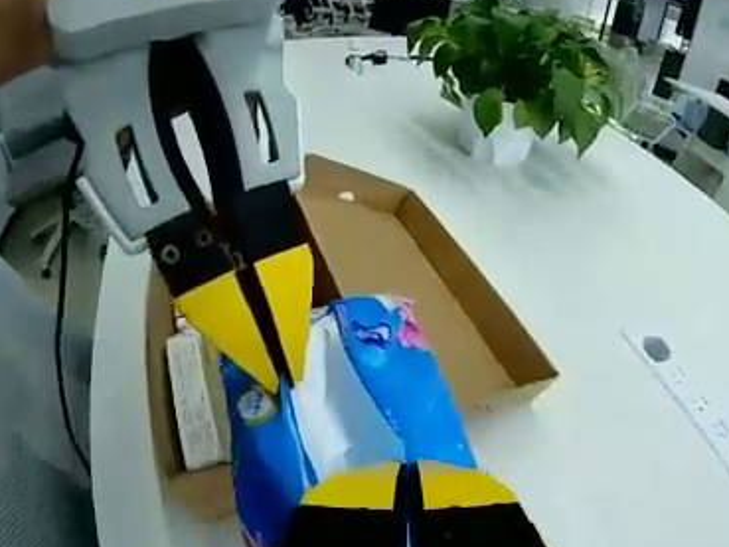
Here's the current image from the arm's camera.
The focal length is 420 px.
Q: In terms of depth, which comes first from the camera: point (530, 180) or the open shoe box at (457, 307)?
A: the open shoe box at (457, 307)
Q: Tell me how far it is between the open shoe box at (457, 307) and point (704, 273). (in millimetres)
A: approx 462 millimetres
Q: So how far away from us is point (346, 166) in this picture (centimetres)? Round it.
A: Maybe 46 centimetres.
